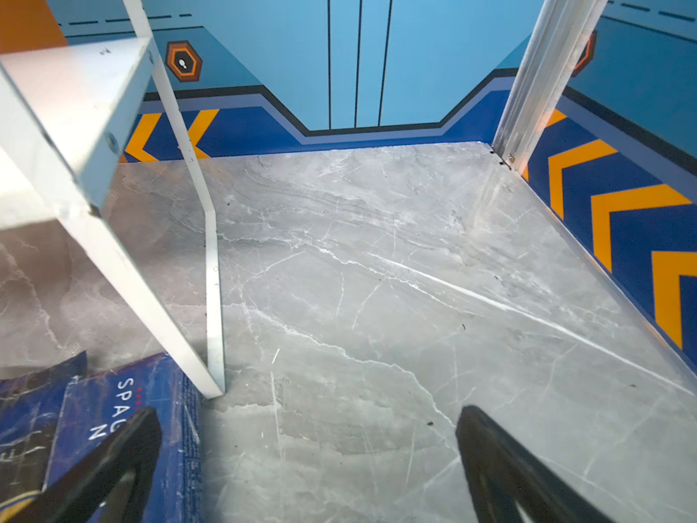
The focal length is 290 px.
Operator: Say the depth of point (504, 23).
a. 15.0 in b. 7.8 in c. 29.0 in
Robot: a. 15.0 in
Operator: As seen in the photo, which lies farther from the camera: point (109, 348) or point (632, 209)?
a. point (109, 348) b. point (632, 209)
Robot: b. point (632, 209)
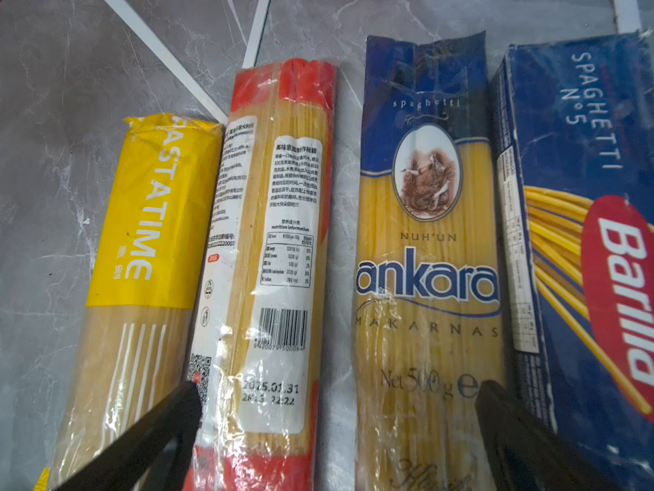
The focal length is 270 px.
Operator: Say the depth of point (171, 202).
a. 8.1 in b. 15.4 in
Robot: a. 8.1 in
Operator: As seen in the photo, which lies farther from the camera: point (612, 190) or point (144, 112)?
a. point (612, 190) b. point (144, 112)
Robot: b. point (144, 112)
